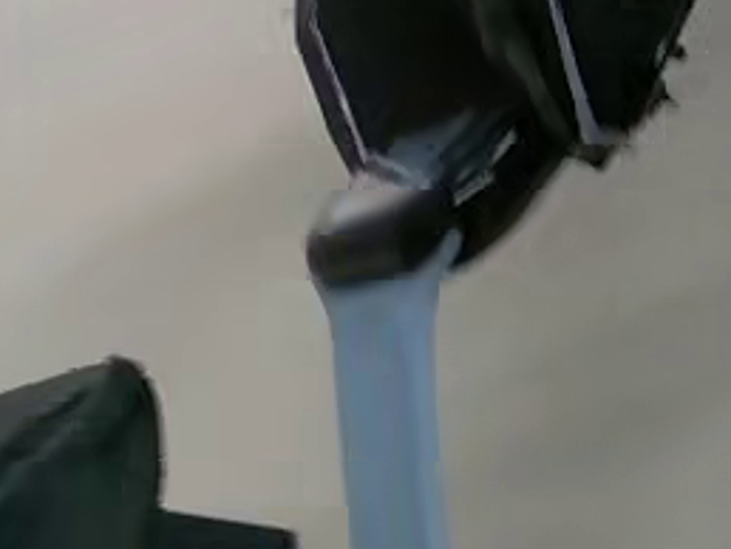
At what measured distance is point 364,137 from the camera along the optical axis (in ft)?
0.377

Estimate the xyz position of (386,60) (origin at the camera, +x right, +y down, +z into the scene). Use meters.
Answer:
(0.002, -0.023, 0.120)

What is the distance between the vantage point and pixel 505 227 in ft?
0.344

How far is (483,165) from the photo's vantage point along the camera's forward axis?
4.07 inches

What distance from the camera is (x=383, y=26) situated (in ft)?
0.404

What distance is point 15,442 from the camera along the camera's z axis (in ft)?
0.243

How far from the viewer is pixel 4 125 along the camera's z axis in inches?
16.38

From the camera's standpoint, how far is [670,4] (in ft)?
0.334

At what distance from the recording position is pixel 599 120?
0.314 ft

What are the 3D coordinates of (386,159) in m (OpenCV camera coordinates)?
(0.002, -0.011, 0.110)

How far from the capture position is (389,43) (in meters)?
0.121

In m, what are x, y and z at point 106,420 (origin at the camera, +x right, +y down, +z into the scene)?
(-0.020, 0.011, 0.086)
